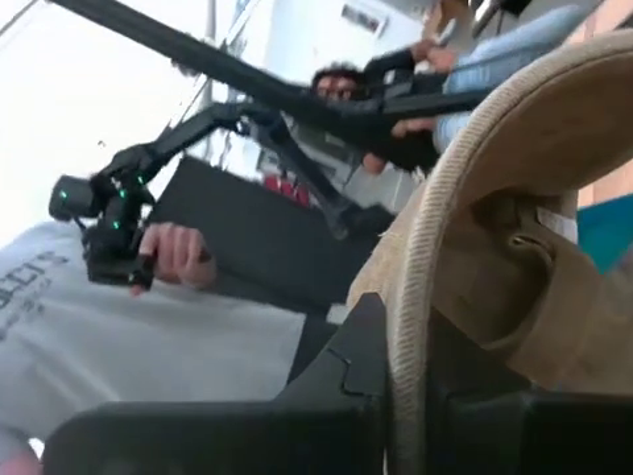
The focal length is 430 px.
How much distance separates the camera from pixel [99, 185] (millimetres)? 668mm
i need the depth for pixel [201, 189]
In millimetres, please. 2409mm
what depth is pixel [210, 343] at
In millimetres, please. 691mm
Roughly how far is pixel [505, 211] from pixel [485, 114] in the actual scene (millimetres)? 67mm
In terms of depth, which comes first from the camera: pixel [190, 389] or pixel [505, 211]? Pixel [505, 211]
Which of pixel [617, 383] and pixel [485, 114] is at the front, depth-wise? Pixel [485, 114]
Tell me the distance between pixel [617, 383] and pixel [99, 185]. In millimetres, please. 686mm
